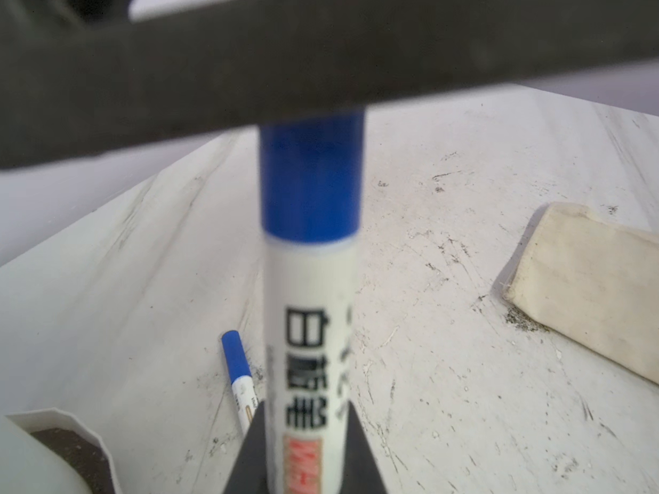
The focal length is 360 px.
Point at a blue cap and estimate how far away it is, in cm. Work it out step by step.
Location: (232, 341)
Endpoints: (227, 332), (240, 376)
Size in the image = sqrt((240 - 227)^2 + (376 - 332)^2) = 46 px
Actual size ≈ 3.1 cm
Depth = focal length * actual size / size in the image = 360 * 3.1 / 46 = 24.3 cm
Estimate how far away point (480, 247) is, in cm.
30.2
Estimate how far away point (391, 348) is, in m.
0.25
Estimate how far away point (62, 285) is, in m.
0.31
